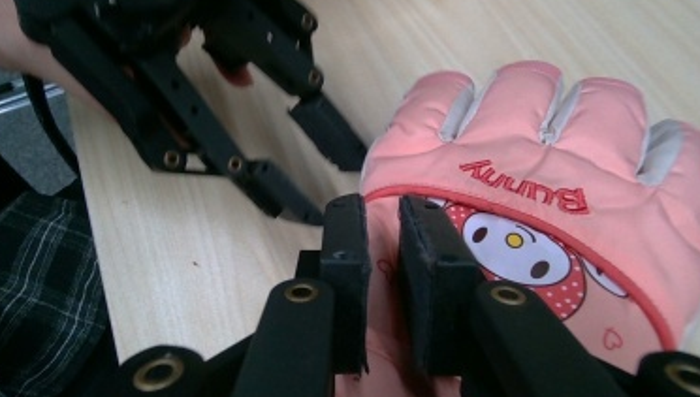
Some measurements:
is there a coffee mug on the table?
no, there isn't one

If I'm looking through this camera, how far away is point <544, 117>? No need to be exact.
Roughly 14 centimetres.

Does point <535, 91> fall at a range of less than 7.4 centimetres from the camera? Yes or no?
No.

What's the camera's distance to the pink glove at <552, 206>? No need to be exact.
Roughly 11 centimetres.

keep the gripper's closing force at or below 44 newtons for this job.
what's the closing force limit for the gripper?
the limit is 44 newtons.

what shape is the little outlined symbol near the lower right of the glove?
it's a heart.

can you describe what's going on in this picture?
a padded glove with a cartoon character and the word bunny on it is lying on a pale wood-look table. black gripper fingers are at the bottom of the view, and another black jointed gripper reaches in from the upper left with a bit of someone's hand showing behind it. some dark plaid fabric is visible at the left edge.

